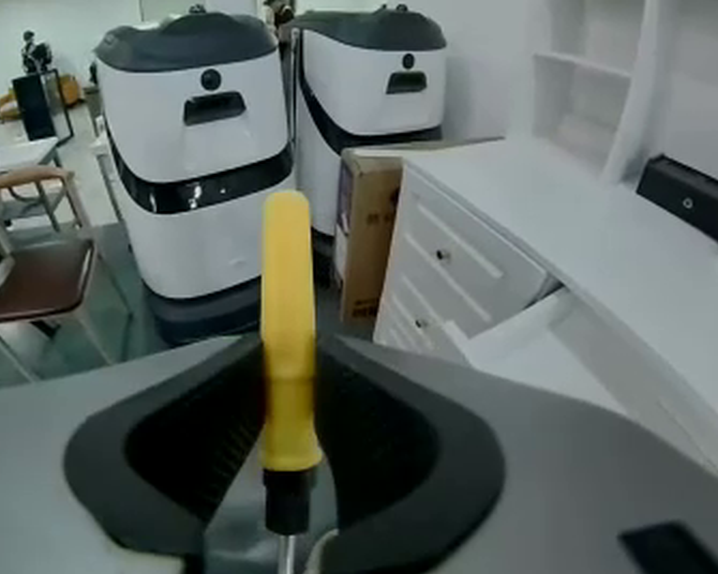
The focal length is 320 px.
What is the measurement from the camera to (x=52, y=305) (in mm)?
665

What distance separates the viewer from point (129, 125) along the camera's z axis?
581 millimetres

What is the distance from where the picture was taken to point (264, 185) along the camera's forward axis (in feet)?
2.884

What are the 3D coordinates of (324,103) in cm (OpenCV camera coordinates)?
(-9.9, -59.9, 94.7)

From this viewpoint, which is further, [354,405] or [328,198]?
[328,198]

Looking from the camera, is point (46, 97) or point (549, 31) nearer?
point (549, 31)

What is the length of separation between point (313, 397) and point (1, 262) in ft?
4.291

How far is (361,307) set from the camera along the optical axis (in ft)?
4.029

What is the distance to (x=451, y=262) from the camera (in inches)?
25.94

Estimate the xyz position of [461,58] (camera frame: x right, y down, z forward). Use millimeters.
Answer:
(449, -859, 1063)

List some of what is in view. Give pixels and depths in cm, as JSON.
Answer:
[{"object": "screwdriver", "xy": [286, 330], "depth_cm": 10.8}]

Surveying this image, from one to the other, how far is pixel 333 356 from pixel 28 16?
647.0 centimetres

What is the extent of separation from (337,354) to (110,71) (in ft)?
2.787

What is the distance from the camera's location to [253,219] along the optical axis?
93.2cm

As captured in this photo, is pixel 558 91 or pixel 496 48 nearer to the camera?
pixel 558 91

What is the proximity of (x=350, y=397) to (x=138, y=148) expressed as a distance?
82.4 cm

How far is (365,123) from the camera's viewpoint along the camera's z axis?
949 mm

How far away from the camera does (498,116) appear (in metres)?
1.043
